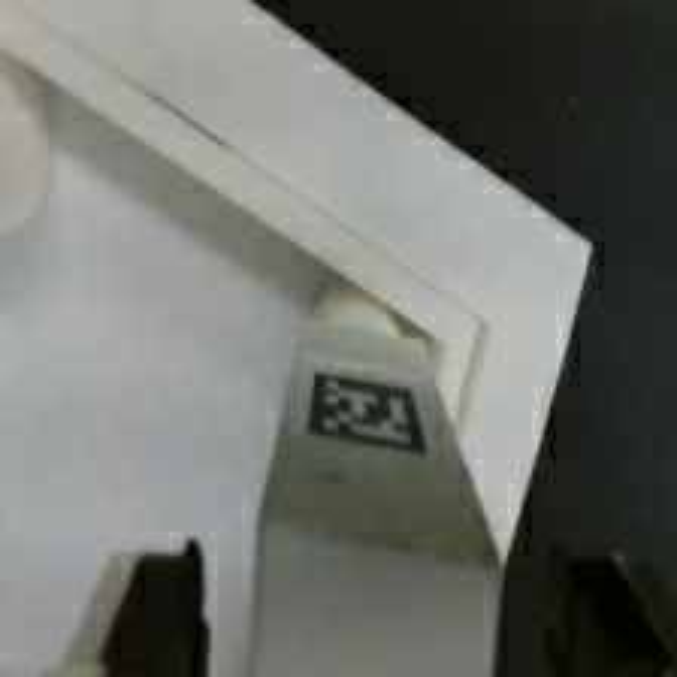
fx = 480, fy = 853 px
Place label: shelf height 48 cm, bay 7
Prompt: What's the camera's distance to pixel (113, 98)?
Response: About 116 millimetres from the camera.

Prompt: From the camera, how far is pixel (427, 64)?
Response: Its depth is about 142 millimetres.

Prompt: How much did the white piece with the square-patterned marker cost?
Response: The photo can't show that.

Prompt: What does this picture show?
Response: A pale block with a black-and-white marker is seen close up near the corner of a white panel with a raised border, against a dark background.

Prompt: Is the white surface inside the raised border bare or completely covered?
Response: It is mostly bare, with only a few things over it.

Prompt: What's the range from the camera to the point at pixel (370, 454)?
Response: 76 millimetres, roughly.

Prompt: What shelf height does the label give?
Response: 48 cm

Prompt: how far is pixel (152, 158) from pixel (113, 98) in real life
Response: About 27 millimetres, straight-line.

